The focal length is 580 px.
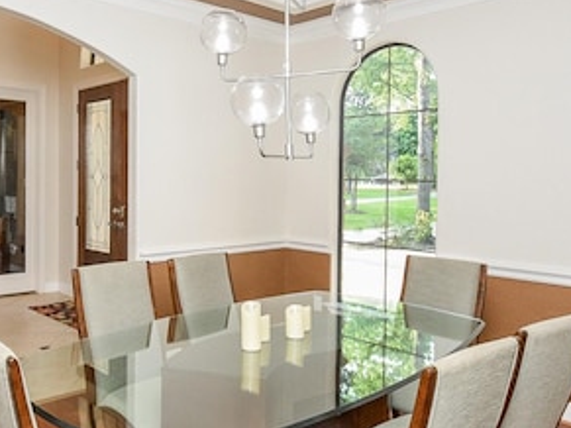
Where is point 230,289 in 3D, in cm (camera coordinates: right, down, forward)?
(-35, 45, 347)

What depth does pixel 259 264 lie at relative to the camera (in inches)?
187

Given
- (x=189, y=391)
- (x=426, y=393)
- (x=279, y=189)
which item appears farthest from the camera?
(x=279, y=189)

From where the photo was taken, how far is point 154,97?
388cm

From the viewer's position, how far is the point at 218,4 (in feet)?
13.5

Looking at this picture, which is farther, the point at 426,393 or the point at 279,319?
the point at 279,319

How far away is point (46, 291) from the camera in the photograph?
6311mm

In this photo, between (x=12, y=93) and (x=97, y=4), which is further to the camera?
(x=12, y=93)

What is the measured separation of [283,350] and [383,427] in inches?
18.0

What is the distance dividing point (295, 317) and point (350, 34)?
1211mm

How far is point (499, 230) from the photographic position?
12.6 ft

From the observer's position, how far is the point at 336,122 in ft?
15.1

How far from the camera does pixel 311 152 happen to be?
14.5 ft

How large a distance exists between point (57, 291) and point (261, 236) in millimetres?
2991

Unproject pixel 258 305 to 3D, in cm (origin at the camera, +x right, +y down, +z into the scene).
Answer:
(-15, 42, 268)

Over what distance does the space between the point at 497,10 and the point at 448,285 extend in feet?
5.72

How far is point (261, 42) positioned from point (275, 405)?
11.3 feet

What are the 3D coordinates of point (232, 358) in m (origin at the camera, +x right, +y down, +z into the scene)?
(-0.22, 0.56, 2.26)

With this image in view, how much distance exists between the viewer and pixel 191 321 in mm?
2775

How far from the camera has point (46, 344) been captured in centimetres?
444

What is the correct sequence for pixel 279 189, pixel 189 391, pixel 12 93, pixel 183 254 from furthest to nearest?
pixel 12 93 → pixel 279 189 → pixel 183 254 → pixel 189 391

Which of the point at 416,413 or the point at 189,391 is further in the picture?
the point at 189,391

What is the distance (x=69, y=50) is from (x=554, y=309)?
5.18m
